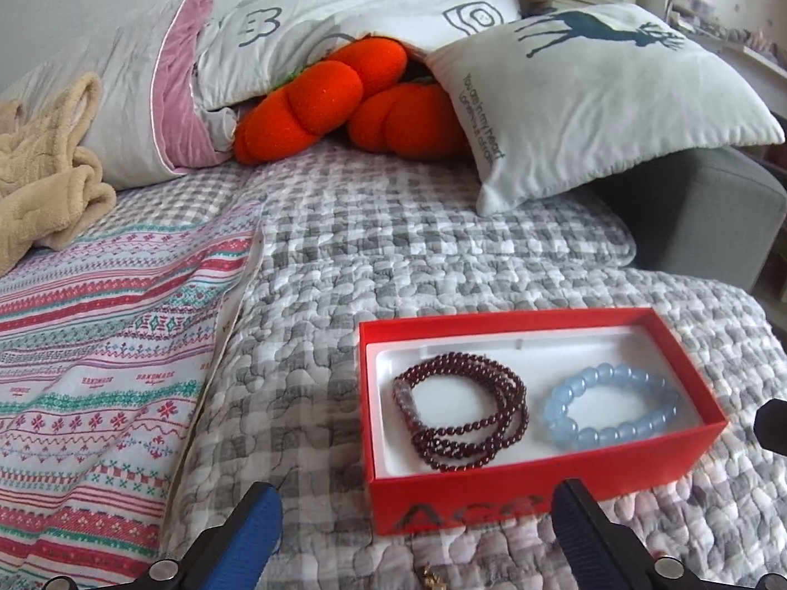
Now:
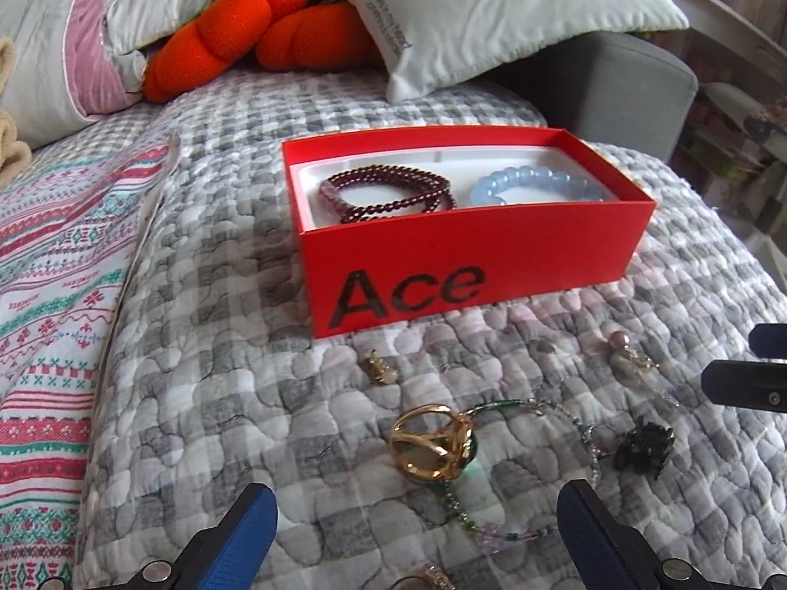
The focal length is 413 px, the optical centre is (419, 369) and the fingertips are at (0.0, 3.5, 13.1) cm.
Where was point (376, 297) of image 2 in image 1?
[437, 517]
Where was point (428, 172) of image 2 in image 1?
[506, 368]
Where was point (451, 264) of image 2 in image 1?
[512, 495]
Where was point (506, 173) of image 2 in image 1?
[584, 376]
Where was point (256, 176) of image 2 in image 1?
[335, 316]
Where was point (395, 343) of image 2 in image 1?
[450, 550]
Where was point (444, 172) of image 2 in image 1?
[523, 367]
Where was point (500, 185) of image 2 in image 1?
[576, 392]
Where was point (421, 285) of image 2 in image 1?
[480, 508]
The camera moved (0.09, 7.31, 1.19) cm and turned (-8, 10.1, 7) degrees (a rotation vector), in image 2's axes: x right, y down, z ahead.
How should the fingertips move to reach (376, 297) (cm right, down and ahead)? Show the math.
Match in image 1: (437, 517)
Lens distortion: small
Without the rotation = (437, 517) rotated by (8, -10.1, -7) degrees = (379, 456)
Shift in y = 456 − 297 = 159 px
Pixels from centre = 456 − 369 = 87 px
Depth = (focal length × move down − pixels from centre × move ahead) / shift = (413 × 7.31 − 87 × 1.19) / 159 = (3019.03 − 103.53) / 159 = 2915.5 / 159 = 18.3 cm
Right of the camera = (x − centre x) × depth / focal length = (376 − 419) × 18.3 / 413 = -1.9 cm
Down from the camera = (y − centre y) × depth / focal length = (297 − 369) × 18.3 / 413 = -3.2 cm
Offset = (right, down, depth) − fingertips = (-1.9, -3.2, 18.3) − (0.0, 3.5, 13.1) = (-1.9, -6.7, 5.2) cm
Between the fingers? no
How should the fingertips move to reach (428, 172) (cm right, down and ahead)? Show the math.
Match in image 1: (506, 368)
Lens distortion: too large to triangulate
Estimated depth ≈ 20.5 cm
Right of the camera ≈ 0.5 cm
Down from the camera ≈ -10.6 cm
Offset = (right, down, depth) − fingertips = (0.5, -10.6, 20.5) − (0.0, 3.5, 13.1) = (0.5, -14.1, 7.4) cm
Between the fingers? no
